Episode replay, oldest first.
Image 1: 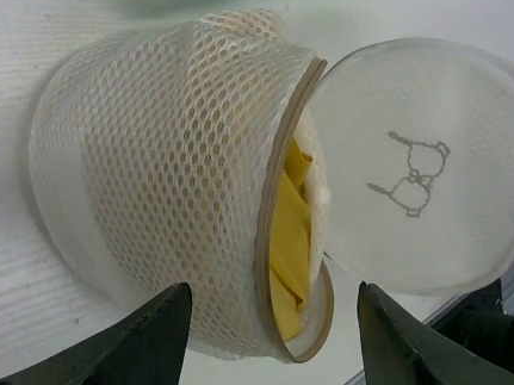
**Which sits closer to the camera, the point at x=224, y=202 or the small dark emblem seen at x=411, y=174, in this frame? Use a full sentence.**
When the point at x=224, y=202 and the small dark emblem seen at x=411, y=174 are compared by distance to the camera, the closer is the point at x=224, y=202.

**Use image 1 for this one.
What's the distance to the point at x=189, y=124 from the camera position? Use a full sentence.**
Looking through the camera, the point at x=189, y=124 is about 181 mm away.

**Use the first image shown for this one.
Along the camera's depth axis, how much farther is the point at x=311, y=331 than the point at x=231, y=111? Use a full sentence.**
From the viewpoint, the point at x=311, y=331 is farther than the point at x=231, y=111 by approximately 93 mm.

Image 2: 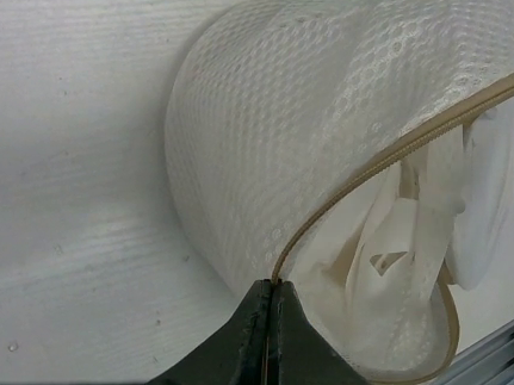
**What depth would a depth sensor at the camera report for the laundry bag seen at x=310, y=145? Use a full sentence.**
The camera is separated from the laundry bag seen at x=310, y=145 by 147 mm.

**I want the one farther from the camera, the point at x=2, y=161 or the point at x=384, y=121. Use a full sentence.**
Of the point at x=2, y=161 and the point at x=384, y=121, the more distant from the viewpoint is the point at x=2, y=161.

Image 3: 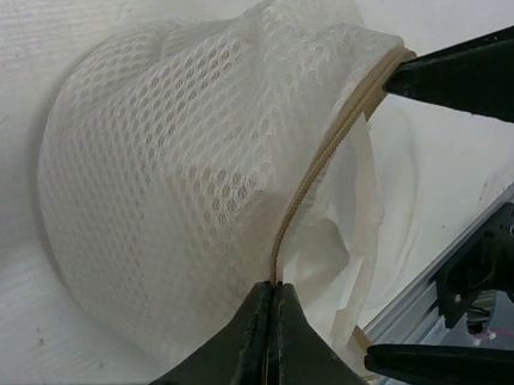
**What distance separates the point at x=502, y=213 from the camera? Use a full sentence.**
The distance from the camera to the point at x=502, y=213 comes out to 543 mm.

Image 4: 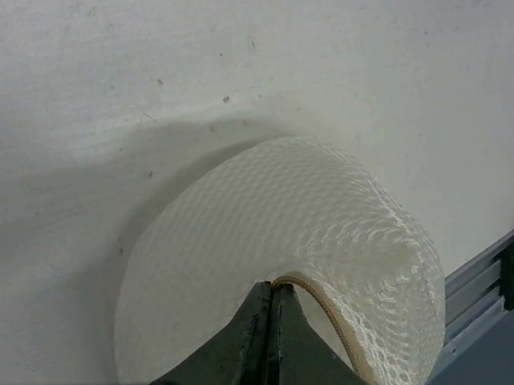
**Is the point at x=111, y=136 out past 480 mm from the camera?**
no

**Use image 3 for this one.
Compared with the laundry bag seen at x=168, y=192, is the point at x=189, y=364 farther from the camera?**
no

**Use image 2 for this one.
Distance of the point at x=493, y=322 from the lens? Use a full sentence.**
From where the picture was taken, the point at x=493, y=322 is about 409 mm away.

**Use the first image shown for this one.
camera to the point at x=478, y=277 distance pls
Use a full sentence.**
Along the camera's viewing axis, the point at x=478, y=277 is 267 mm out.

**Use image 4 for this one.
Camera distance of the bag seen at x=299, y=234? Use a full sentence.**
The distance between the lens and the bag seen at x=299, y=234 is 192 mm.

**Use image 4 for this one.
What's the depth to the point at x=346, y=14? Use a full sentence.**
From the lens, the point at x=346, y=14 is about 254 mm away.

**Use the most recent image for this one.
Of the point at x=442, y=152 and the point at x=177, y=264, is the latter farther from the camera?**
no

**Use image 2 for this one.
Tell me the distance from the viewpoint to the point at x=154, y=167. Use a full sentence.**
The point at x=154, y=167 lies at roughly 234 mm from the camera.

